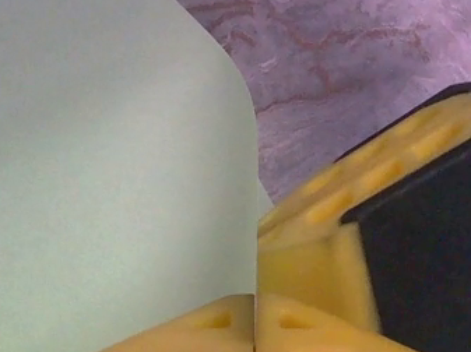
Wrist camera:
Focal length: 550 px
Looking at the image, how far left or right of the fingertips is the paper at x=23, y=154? Left: 4.7 centimetres.
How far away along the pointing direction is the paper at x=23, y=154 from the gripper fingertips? 2.8 centimetres.
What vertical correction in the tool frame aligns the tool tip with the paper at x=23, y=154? Up: 1.7 centimetres.
